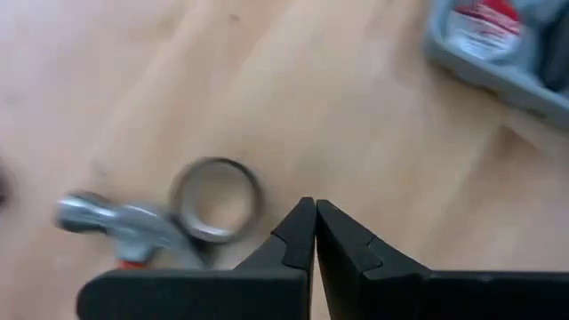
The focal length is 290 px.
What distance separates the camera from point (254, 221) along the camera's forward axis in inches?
5.91

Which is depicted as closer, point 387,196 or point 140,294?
point 140,294

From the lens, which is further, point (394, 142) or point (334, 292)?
point (394, 142)

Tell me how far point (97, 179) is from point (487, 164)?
0.21 meters

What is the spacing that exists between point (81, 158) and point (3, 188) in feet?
0.14

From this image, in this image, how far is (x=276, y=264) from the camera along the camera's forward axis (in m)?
0.06

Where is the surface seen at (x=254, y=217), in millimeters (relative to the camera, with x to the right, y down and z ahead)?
(-17, 28, 150)

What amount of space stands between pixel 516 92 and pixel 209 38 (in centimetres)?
15.7

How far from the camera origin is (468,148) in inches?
6.03

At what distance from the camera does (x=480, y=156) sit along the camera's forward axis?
0.15 m

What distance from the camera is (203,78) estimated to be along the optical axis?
151 millimetres

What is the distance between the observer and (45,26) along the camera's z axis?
151 mm

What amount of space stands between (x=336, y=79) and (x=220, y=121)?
6.5cm

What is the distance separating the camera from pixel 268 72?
15.2cm

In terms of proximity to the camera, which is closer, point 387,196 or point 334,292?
point 334,292

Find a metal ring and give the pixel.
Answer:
(216, 199)

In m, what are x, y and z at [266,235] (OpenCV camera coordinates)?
(-0.011, 0.038, 0.150)

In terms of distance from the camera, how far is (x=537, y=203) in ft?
0.50
